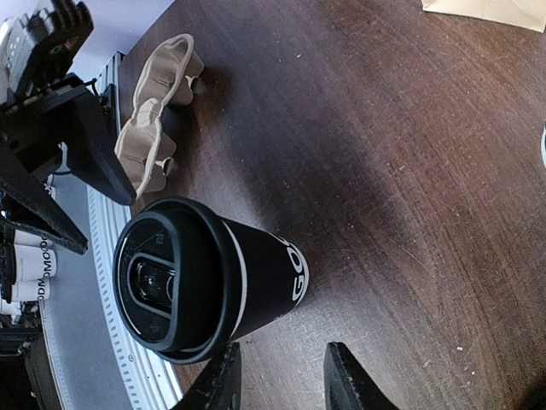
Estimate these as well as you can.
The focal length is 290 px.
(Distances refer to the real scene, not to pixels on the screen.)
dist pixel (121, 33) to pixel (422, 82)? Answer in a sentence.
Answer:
It's about 61.4 centimetres.
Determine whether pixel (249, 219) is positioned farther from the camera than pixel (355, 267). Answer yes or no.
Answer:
yes
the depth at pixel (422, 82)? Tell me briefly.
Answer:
Maybe 19.2 centimetres.
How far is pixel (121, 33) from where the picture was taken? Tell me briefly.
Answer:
Around 49.7 centimetres.
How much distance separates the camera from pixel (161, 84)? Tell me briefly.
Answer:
Roughly 34.4 centimetres.
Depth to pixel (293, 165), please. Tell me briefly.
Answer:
24.0 centimetres from the camera.
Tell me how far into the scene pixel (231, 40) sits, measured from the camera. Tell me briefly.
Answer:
Estimated at 31.7 centimetres.
